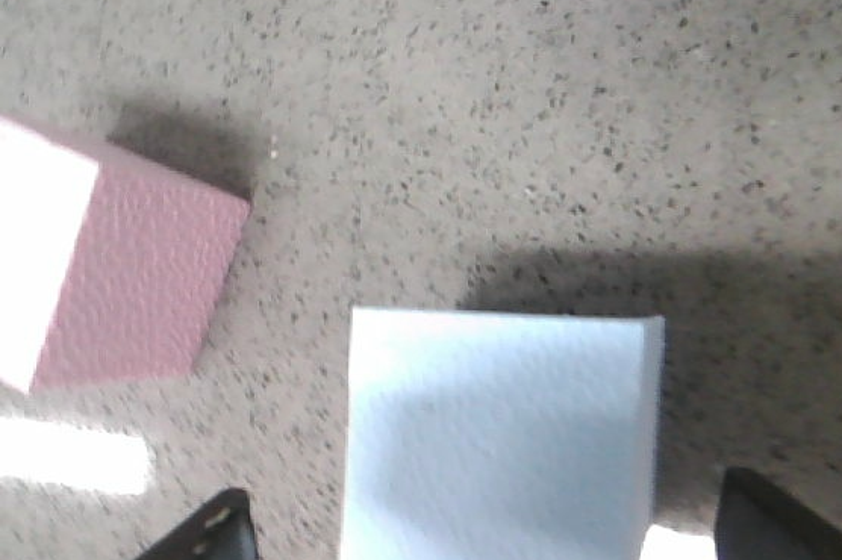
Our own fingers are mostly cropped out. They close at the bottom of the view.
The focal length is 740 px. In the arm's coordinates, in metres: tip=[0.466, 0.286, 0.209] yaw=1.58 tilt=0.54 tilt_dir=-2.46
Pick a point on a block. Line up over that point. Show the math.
Block: pixel (503, 432)
Spot straight below the gripper: (547, 507)
Error right in the image ≈ -0.008 m
Error up in the image ≈ 0.014 m
Image right, in the arm's axes = (cos(yaw), sin(yaw)) = (cos(1.58), sin(1.58)) = (-0.009, 1.000)
Image up, in the arm's axes = (-sin(yaw), cos(yaw)) = (-1.000, -0.009)
Move = error right × image right + error up × image up = -0.008 × (-0.009, 1.000) + 0.014 × (-1.000, -0.009) = (-0.014, -0.008) m
Goal = tip + move = (0.466, 0.286) + (-0.014, -0.008) = (0.452, 0.278) m
Length of the move = √((-0.014)² + (-0.008)²) = 0.016 m
Lined up already (within 0.02 m)? 0.016 < 0.02, so yes
